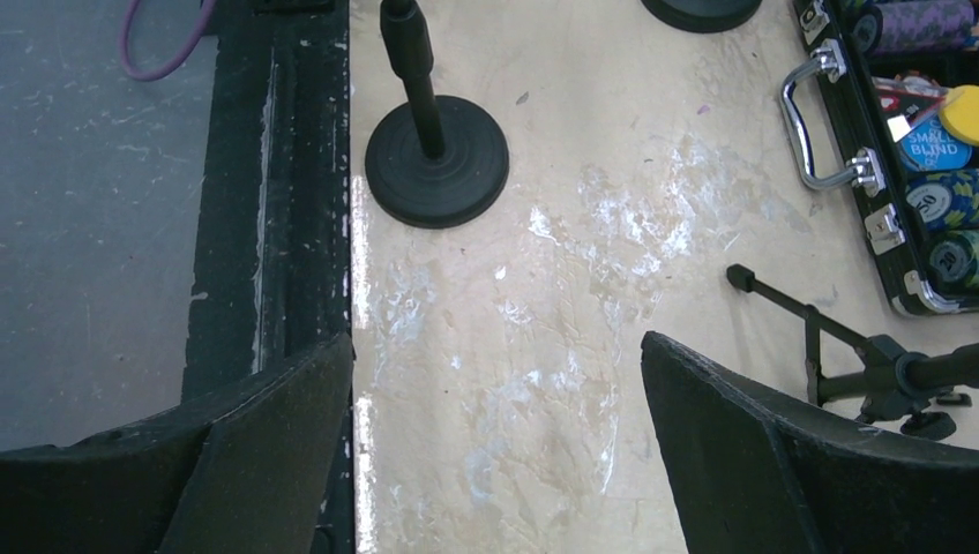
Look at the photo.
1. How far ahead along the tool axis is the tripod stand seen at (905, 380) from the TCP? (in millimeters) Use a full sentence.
Ignoring sideways offset, the tripod stand seen at (905, 380) is ahead of the fingertips along the gripper's pointing direction by 46 mm.
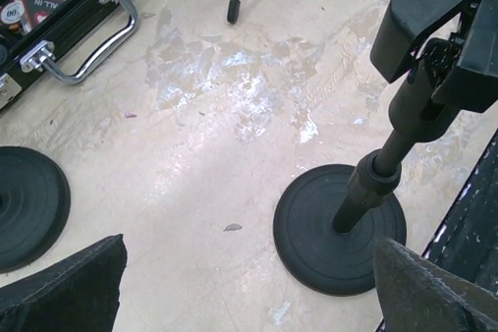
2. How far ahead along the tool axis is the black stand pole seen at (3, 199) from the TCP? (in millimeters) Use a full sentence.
Ignoring sideways offset, the black stand pole seen at (3, 199) is ahead of the fingertips along the gripper's pointing direction by 134 mm.
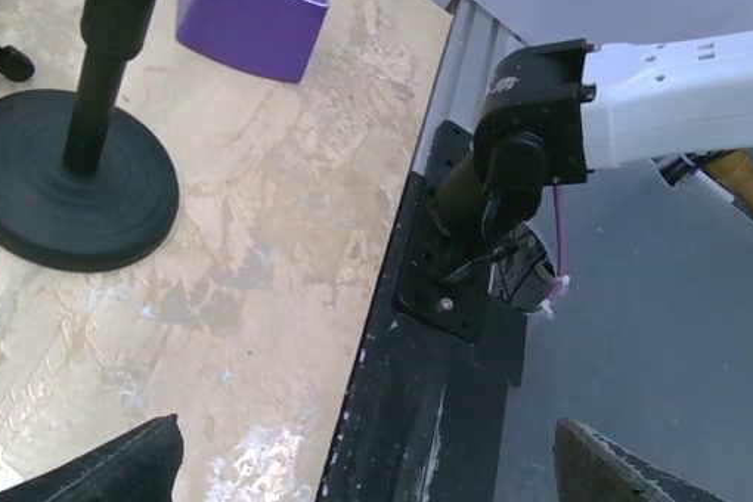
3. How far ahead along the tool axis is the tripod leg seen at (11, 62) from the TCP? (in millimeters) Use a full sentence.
Ignoring sideways offset, the tripod leg seen at (11, 62) is ahead of the fingertips along the gripper's pointing direction by 257 mm.
